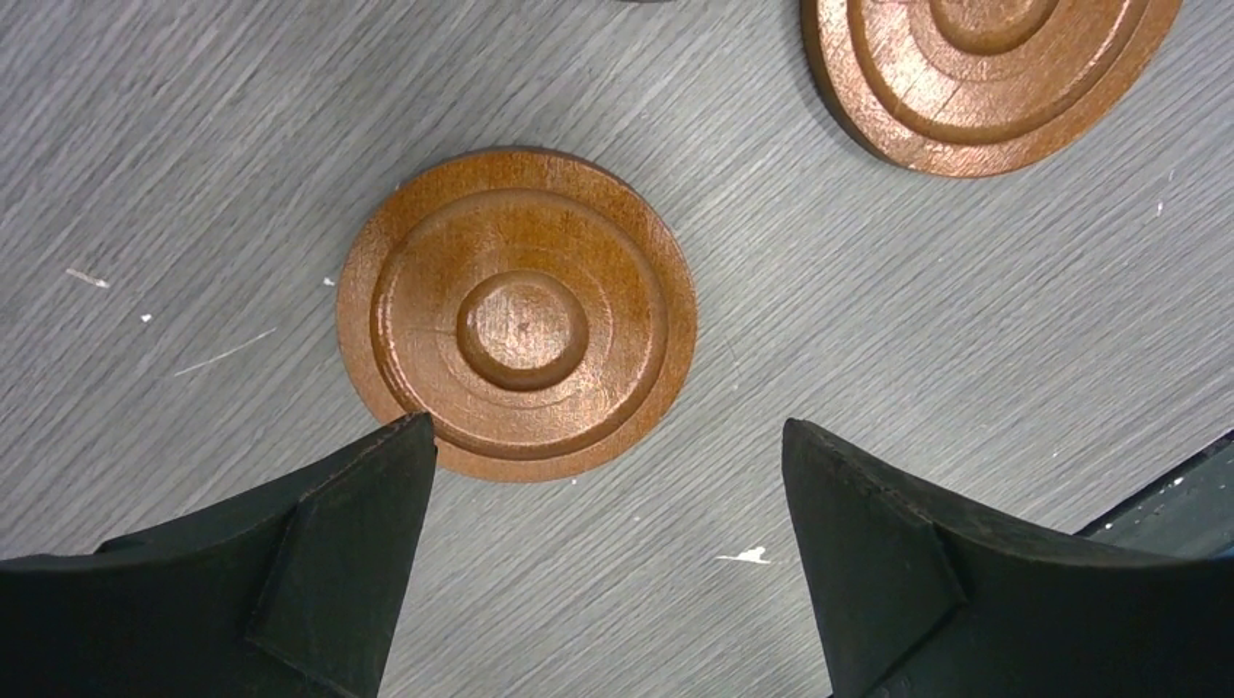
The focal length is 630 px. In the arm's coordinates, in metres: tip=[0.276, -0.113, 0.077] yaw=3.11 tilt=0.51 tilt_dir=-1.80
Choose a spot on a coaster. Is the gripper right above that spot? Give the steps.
Coaster: at (520, 311)
Where the gripper would land: (589, 345)
Error right in the picture ≈ -0.021 m
Error up in the picture ≈ 0.011 m
Picture right, in the arm's axes = (cos(yaw), sin(yaw)) = (cos(3.11), sin(3.11)) = (-1.000, 0.032)
Picture up, in the arm's axes = (-sin(yaw), cos(yaw)) = (-0.032, -1.000)
Move = error right · picture right + error up · picture up = -0.021 · (-1.000, 0.032) + 0.011 · (-0.032, -1.000) = (0.021, -0.012) m
Target = tip + move = (0.276, -0.113) + (0.021, -0.012) = (0.297, -0.125) m
Distance to move = √(0.021² + (-0.012)²) = 0.024 m
Lined up (within 0.02 m)? 0.024 ≥ 0.02, so no
